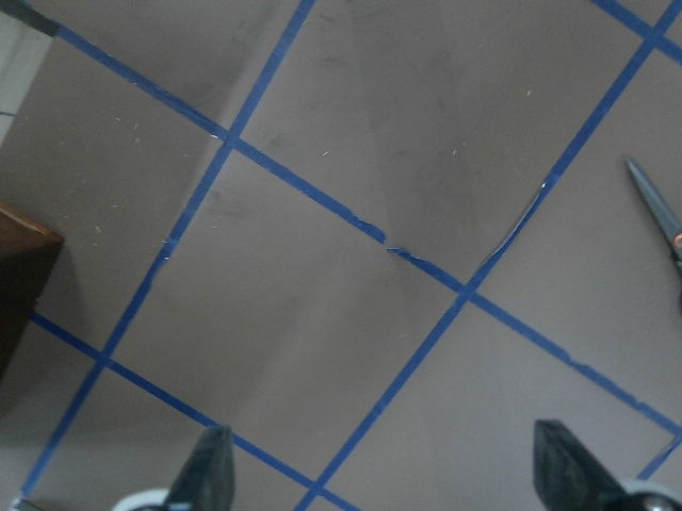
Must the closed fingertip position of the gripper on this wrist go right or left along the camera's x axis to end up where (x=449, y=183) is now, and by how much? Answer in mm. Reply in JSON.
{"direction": "right", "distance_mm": 75}

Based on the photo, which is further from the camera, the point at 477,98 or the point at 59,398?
the point at 59,398

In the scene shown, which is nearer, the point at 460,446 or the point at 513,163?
the point at 513,163

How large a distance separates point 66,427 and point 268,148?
33.6 centimetres

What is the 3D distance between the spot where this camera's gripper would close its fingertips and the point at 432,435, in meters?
0.322

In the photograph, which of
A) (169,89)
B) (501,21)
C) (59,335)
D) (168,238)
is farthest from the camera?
(59,335)

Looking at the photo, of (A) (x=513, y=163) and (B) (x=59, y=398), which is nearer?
(A) (x=513, y=163)

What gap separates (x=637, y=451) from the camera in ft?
1.465

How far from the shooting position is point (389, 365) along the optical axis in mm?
443

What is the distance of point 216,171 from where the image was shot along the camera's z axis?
0.414 meters

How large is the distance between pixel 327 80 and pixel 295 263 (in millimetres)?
153

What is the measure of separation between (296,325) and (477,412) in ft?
0.597

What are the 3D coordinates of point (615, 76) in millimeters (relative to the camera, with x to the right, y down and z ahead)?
(209, -139, 377)

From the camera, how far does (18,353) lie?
0.464 m

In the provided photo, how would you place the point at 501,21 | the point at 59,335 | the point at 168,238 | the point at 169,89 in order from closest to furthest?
the point at 501,21 → the point at 169,89 → the point at 168,238 → the point at 59,335

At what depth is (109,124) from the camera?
0.410 m

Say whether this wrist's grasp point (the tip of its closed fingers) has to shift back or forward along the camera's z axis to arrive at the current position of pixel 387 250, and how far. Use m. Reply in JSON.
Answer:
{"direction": "forward", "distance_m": 0.259}

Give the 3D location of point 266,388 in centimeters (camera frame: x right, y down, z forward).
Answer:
(-6.9, 12.1, 45.6)

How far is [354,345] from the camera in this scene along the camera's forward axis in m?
0.441

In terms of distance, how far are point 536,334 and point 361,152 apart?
8.53 inches

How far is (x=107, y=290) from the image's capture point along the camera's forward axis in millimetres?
444

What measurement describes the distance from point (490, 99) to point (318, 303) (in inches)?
8.64

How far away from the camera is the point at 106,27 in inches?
15.49

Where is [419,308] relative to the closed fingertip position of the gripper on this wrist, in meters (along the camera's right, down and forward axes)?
(0.055, -0.014, 0.269)

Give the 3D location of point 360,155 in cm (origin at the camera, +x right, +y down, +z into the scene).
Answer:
(1.5, -8.3, 40.3)

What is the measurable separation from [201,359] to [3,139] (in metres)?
0.253

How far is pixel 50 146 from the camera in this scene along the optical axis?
16.46 inches
